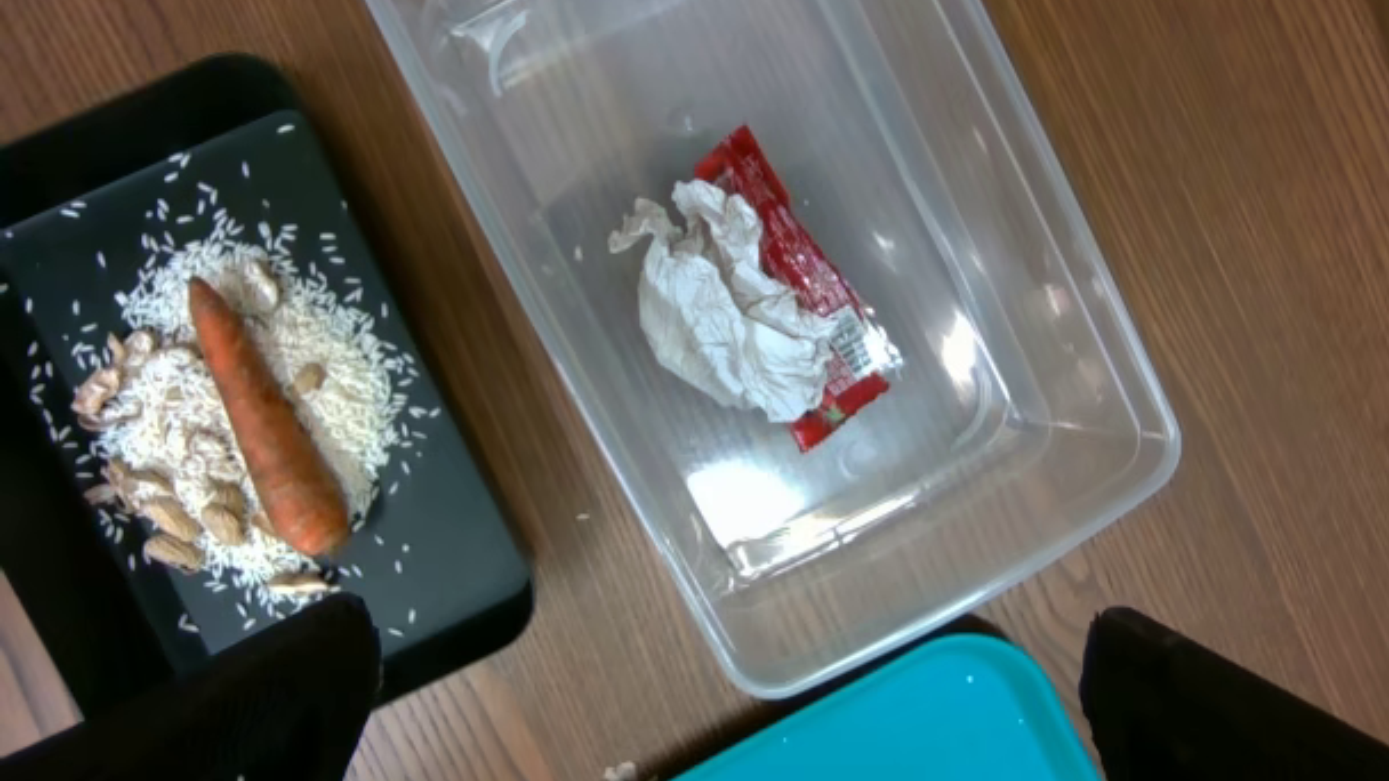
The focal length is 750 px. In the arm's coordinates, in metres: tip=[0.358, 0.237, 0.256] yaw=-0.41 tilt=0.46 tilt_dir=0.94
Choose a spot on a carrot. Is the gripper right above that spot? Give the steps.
Carrot: at (298, 485)
Going straight down, the gripper lands at: (673, 438)
Error right in the picture: about -0.160 m
Error up in the picture: about -0.017 m
Picture right, in the arm's axes = (cos(yaw), sin(yaw)) = (cos(-0.41), sin(-0.41)) = (0.917, -0.399)
Picture up, in the arm's axes = (-sin(yaw), cos(yaw)) = (0.399, 0.917)
Move = error right * picture right + error up * picture up = -0.160 * (0.917, -0.399) + (-0.017) * (0.399, 0.917) = (-0.154, 0.048) m
Target = tip + move = (0.358, 0.237) + (-0.154, 0.048) = (0.204, 0.285) m
Length of the move = sqrt((-0.154)^2 + 0.048^2) = 0.161 m
Lined up (within 0.02 m)? 0.161 >= 0.02, so no
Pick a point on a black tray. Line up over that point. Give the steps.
Black tray: at (215, 113)
Going straight down, the gripper lands at: (673, 438)
Error right in the picture: about -0.200 m
Error up in the picture: about 0.144 m
Picture right, in the arm's axes = (cos(yaw), sin(yaw)) = (cos(-0.41), sin(-0.41)) = (0.917, -0.399)
Picture up, in the arm's axes = (-sin(yaw), cos(yaw)) = (0.399, 0.917)
Move = error right * picture right + error up * picture up = -0.200 * (0.917, -0.399) + 0.144 * (0.399, 0.917) = (-0.126, 0.212) m
Target = tip + move = (0.358, 0.237) + (-0.126, 0.212) = (0.232, 0.449) m
Length of the move = sqrt((-0.126)^2 + 0.212^2) = 0.247 m
Lined up already (within 0.02 m)? 0.247 >= 0.02, so no
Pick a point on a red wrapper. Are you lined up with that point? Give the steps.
Red wrapper: at (734, 167)
Going straight down, the gripper lands at: (673, 438)
Error right in the picture: about 0.023 m
Error up in the picture: about 0.116 m
Picture right, in the arm's axes = (cos(yaw), sin(yaw)) = (cos(-0.41), sin(-0.41)) = (0.917, -0.399)
Picture up, in the arm's axes = (-sin(yaw), cos(yaw)) = (0.399, 0.917)
Move = error right * picture right + error up * picture up = 0.023 * (0.917, -0.399) + 0.116 * (0.399, 0.917) = (0.067, 0.097) m
Target = tip + move = (0.358, 0.237) + (0.067, 0.097) = (0.425, 0.334) m
Length of the move = sqrt(0.067^2 + 0.097^2) = 0.118 m
Lined up (within 0.02 m)? 0.118 >= 0.02, so no
